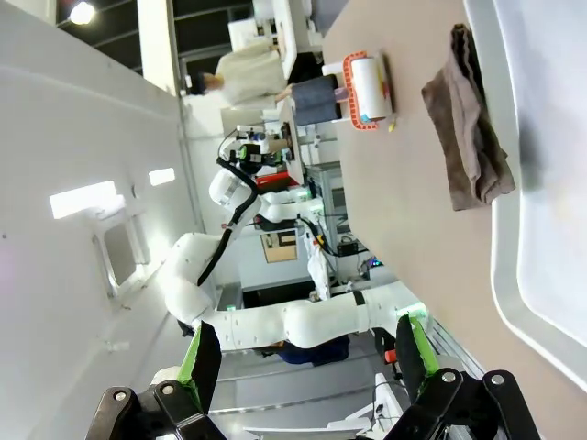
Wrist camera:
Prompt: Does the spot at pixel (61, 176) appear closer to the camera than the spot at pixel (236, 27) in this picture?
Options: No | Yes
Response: Yes

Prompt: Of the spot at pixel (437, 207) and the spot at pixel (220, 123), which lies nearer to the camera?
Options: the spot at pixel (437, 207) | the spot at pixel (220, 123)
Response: the spot at pixel (437, 207)

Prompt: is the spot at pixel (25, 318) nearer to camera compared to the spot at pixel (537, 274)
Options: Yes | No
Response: No

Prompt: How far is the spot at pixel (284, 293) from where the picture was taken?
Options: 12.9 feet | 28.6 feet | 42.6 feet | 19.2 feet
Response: 19.2 feet

